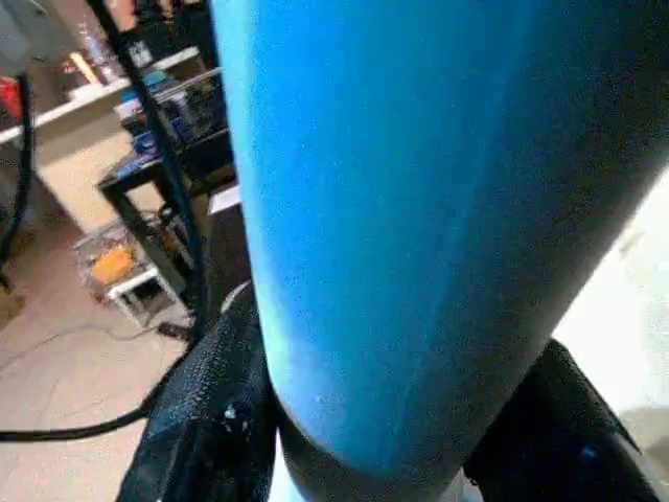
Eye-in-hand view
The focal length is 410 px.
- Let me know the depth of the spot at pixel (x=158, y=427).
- Approx. 2.4 inches
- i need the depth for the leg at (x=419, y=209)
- Approx. 1.5 inches
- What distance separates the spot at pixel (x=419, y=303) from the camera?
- Approx. 1.7 inches
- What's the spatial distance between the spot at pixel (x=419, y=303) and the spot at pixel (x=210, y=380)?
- Approx. 1.5 inches
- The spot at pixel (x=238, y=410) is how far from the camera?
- Approx. 2.5 inches
